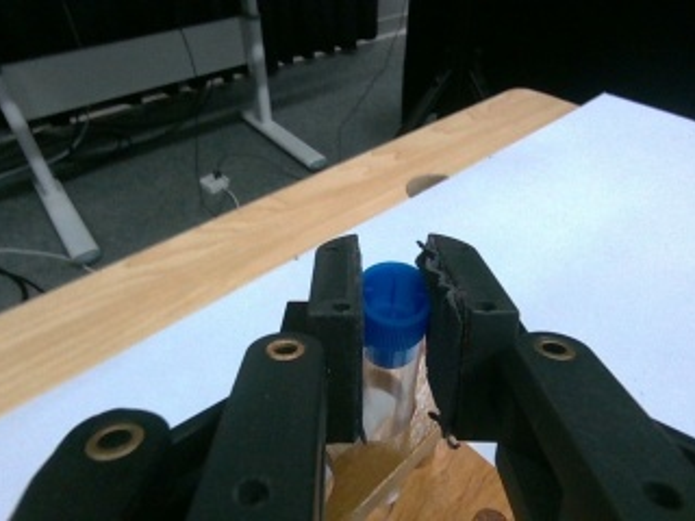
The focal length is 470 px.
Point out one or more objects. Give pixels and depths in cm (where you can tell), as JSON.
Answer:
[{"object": "clear tube", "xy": [389, 380]}, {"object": "blue cap", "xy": [396, 307], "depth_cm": 8.8}, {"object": "desk", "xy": [159, 272], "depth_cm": 32.2}]

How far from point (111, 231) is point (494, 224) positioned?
126.4cm

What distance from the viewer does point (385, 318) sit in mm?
87

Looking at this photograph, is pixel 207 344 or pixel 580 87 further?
pixel 580 87

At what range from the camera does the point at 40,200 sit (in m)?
1.459

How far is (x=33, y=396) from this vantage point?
248 mm

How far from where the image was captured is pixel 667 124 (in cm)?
44.1

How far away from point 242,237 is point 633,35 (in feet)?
3.164

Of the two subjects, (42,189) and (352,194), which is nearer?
(352,194)

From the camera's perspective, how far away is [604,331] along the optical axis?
25.7 centimetres

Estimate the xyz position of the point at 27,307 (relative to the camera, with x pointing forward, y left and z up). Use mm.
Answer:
(298, 204, -30)

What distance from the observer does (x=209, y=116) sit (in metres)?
1.868

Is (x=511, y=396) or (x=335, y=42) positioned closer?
(x=511, y=396)

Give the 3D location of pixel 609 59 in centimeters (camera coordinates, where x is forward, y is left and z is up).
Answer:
(98.9, -55.3, 42.4)

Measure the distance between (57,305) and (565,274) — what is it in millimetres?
321

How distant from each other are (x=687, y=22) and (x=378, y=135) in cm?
102.2

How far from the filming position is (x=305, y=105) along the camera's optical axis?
1.931 metres

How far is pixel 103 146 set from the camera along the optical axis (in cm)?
167.6
